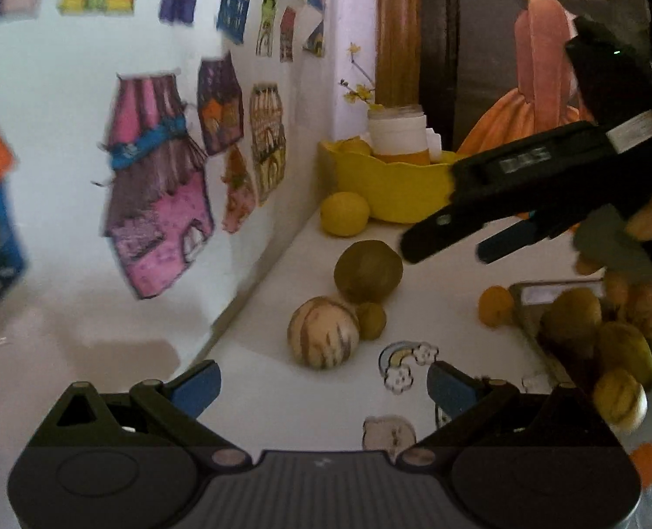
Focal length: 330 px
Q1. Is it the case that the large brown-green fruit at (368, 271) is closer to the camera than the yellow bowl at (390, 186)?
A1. Yes.

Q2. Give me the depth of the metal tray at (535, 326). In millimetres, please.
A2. 245mm.

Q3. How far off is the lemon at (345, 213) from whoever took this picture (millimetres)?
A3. 390mm.

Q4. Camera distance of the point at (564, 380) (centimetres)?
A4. 18.8cm.

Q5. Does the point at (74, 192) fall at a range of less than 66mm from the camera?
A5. No.

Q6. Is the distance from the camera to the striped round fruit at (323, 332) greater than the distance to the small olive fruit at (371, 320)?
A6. No.

